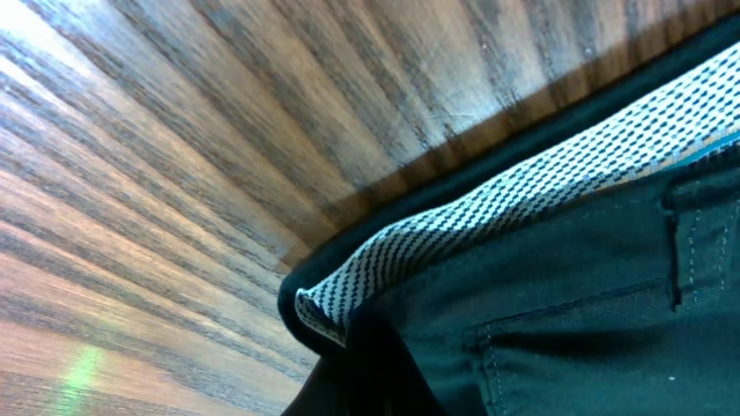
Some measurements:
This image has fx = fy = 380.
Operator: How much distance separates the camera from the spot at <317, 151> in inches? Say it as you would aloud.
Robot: Two inches.
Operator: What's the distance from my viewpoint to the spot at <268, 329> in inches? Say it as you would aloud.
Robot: Four inches.
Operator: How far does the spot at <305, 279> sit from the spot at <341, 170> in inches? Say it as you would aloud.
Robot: One inch.
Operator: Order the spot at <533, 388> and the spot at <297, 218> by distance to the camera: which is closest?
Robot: The spot at <297, 218>.
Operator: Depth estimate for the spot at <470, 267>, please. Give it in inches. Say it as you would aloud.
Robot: Three inches.
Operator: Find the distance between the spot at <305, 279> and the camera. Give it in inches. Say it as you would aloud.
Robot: Three inches.
